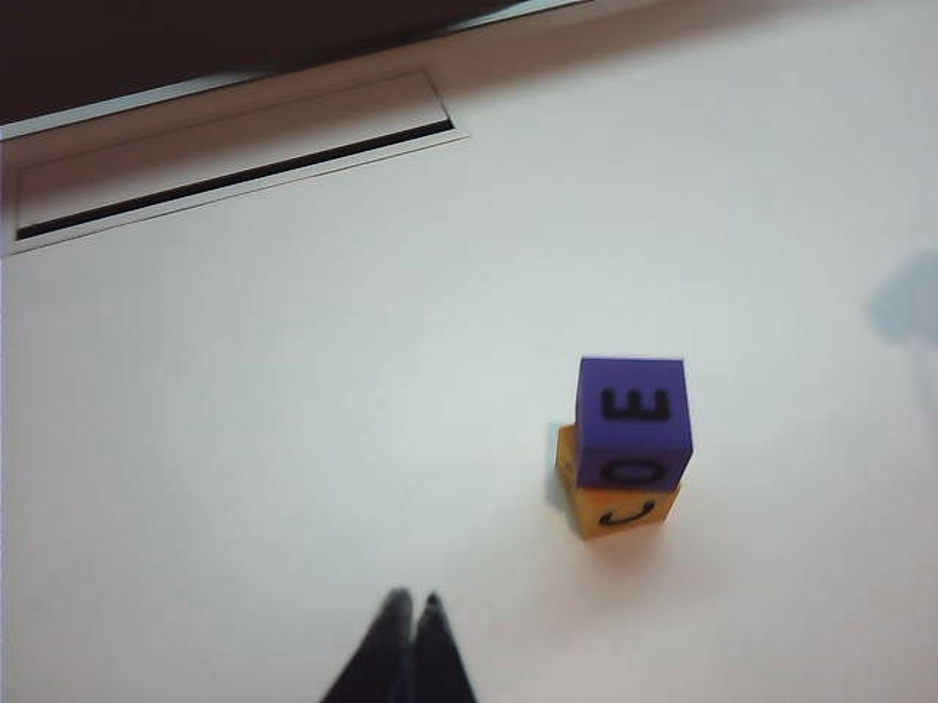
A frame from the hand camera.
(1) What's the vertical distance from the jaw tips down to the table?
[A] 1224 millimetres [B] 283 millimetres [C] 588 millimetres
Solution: [B]
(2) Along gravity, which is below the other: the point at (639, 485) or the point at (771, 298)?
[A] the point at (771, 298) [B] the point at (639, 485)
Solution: [A]
